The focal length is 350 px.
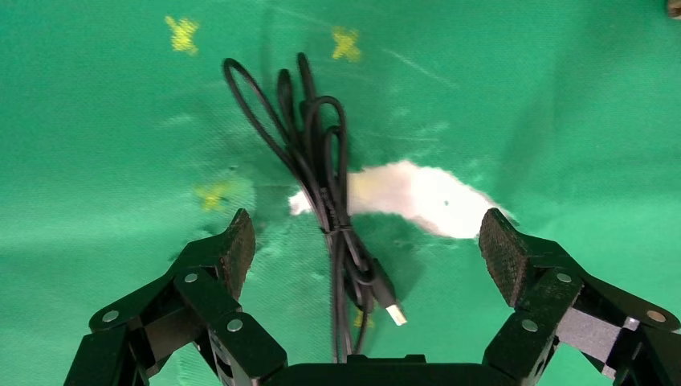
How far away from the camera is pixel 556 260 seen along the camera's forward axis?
0.11 meters

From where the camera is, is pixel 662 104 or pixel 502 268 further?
pixel 662 104

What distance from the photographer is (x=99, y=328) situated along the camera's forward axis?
84 mm

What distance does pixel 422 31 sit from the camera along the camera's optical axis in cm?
15.0

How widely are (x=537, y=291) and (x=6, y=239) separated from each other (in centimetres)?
20.9

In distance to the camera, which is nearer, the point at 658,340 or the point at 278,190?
the point at 658,340

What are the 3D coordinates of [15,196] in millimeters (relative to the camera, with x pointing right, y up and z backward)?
(-142, 0, -150)

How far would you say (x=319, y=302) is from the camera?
168mm

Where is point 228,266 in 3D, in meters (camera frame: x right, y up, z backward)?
(-0.038, -0.023, -0.115)

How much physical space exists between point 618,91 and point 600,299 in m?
0.12

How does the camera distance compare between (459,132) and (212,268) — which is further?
(459,132)

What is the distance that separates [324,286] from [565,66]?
150mm

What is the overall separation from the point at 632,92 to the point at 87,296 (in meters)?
0.27

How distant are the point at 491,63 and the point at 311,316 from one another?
14.3 cm

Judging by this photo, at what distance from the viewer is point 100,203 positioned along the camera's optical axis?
15.3 centimetres

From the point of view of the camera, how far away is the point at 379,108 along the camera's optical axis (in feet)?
0.51

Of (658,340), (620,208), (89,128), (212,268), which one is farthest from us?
(620,208)

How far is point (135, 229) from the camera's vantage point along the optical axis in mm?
156

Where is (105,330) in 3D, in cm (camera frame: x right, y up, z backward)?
(-5.6, -3.2, -8.2)

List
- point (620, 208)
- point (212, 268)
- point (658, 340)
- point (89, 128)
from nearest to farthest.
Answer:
point (658, 340), point (212, 268), point (89, 128), point (620, 208)

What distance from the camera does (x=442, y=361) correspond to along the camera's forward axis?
178mm

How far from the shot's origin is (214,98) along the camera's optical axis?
0.15m

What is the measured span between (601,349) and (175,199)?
0.531ft
